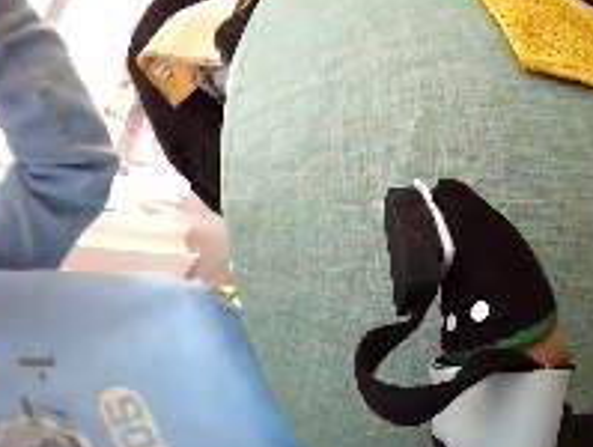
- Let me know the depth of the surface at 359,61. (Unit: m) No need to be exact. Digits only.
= 0.13
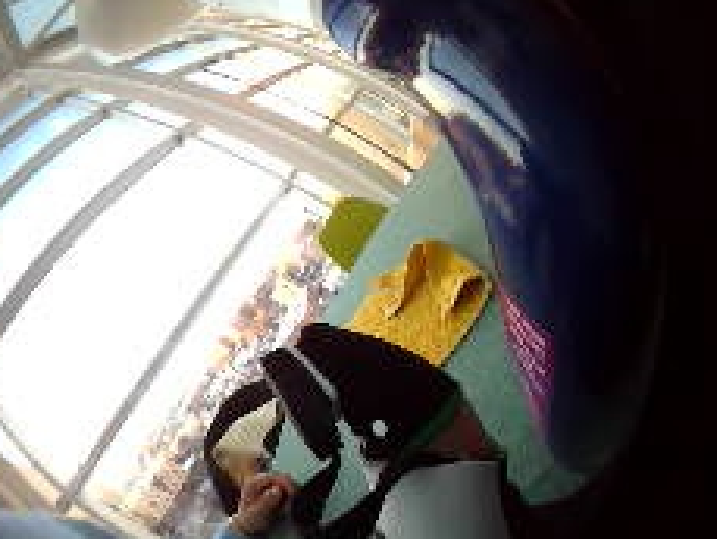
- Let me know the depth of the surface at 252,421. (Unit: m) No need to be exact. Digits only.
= 0.63
